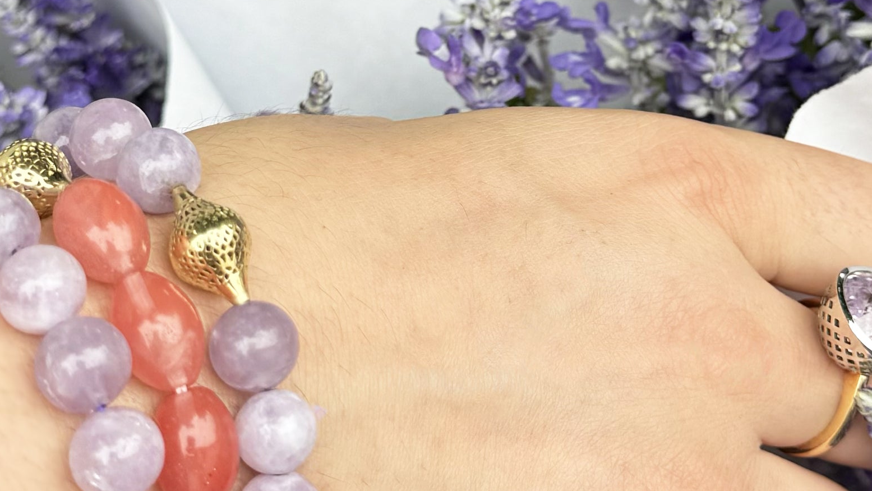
the gold textured bead at [208, 246], width
In millimeters, please. Roughly is fine.
Answer: 9 millimetres
Work out which of the ring and the stretch bracelet at [129, 446] is closer to the camera.
A: the ring
B: the stretch bracelet
Answer: B
How long is the gold textured bead at [208, 246] in reality (millimeters)? Roughly is fine.
Answer: 14 millimetres
